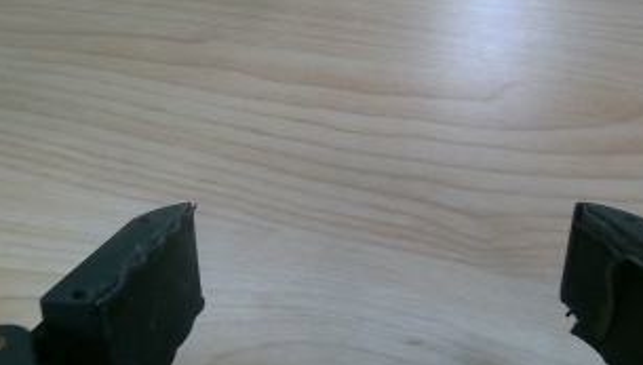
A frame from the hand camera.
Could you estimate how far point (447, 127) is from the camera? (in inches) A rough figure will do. roughly 7 inches
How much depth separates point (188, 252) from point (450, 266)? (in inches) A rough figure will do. roughly 2 inches
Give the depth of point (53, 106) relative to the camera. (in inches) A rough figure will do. roughly 8 inches
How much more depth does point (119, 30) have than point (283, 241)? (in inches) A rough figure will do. roughly 3 inches
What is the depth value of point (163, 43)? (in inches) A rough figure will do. roughly 8 inches
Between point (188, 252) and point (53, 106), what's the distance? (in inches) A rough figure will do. roughly 6 inches
